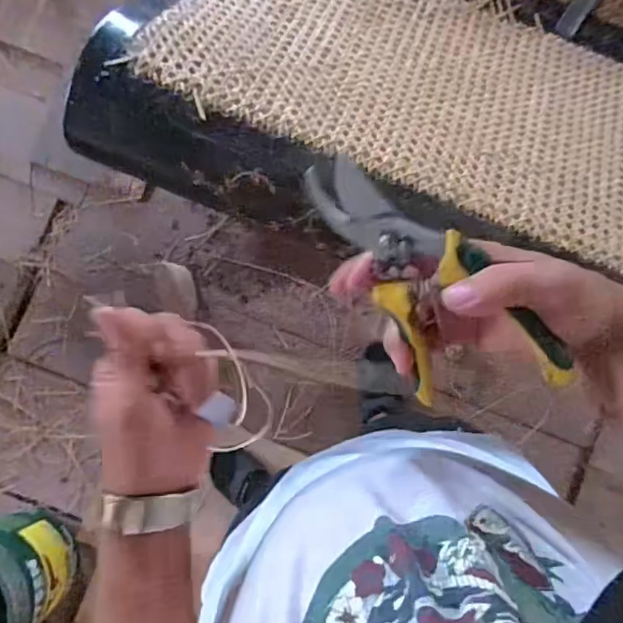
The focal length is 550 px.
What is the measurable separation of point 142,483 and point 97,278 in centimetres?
111.1

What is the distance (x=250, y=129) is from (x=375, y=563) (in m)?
0.381

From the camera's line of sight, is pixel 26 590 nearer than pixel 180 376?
No

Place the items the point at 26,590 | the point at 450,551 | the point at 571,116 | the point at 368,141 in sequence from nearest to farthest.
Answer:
the point at 450,551, the point at 368,141, the point at 571,116, the point at 26,590

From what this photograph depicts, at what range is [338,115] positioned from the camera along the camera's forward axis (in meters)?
0.534

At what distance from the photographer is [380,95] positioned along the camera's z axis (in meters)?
0.562

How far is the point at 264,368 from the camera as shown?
1.339 m

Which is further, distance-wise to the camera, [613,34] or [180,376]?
[613,34]

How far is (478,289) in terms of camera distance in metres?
0.297

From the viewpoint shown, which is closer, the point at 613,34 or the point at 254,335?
the point at 613,34

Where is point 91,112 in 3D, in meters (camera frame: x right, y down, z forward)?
(-0.202, -0.182, 0.521)

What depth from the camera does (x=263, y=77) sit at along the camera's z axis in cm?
54.1

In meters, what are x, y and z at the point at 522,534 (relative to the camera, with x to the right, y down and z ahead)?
(0.121, 0.128, 0.308)

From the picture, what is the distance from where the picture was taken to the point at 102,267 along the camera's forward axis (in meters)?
1.359

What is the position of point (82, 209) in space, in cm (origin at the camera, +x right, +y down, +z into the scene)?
(-56.2, -24.5, 137.9)

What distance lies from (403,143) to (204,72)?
19.6 cm

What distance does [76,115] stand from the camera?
1.719 feet

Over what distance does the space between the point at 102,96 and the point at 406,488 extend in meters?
0.434

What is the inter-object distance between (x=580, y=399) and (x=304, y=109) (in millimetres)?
351

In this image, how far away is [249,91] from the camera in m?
0.525

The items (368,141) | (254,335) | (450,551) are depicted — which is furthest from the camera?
(254,335)

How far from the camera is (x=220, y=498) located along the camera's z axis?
131.1 centimetres

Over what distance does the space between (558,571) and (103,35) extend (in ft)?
1.827
